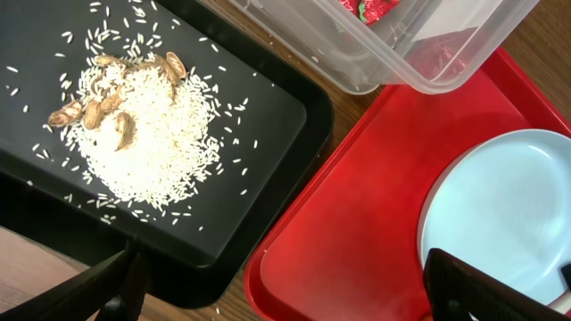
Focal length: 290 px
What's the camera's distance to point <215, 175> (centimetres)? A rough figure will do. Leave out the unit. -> 23
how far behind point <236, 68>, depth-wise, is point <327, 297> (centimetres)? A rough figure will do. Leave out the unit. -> 5
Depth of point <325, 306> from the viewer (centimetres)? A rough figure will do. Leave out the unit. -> 27
